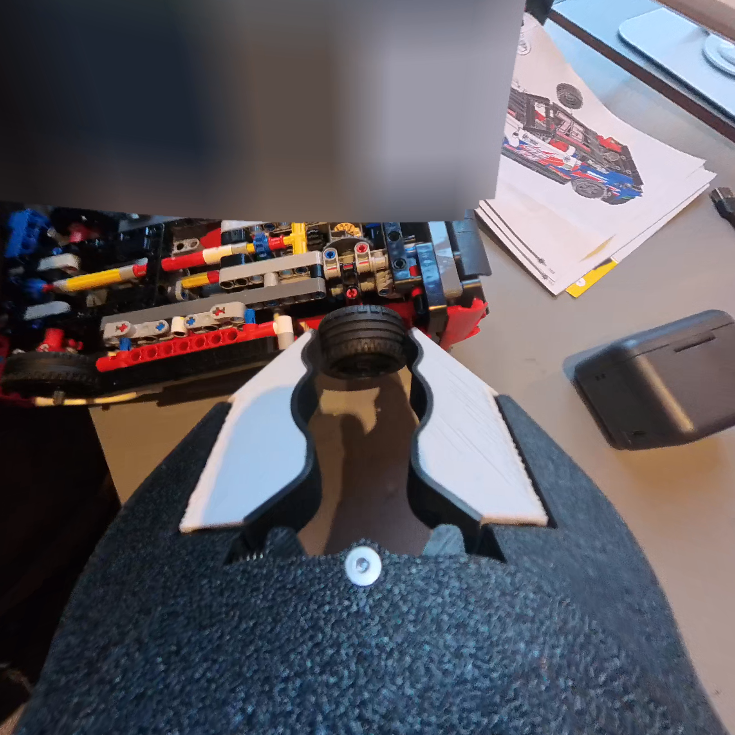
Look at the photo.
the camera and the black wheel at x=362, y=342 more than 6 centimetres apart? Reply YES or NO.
YES

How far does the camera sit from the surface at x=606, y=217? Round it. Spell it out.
Twenty-six centimetres

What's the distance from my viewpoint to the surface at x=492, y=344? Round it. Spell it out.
Twenty-two centimetres

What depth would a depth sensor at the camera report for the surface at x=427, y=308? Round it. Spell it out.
Fifteen centimetres

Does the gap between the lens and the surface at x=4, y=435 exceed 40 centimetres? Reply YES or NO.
NO

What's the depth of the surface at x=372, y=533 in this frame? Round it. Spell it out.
Eighteen centimetres

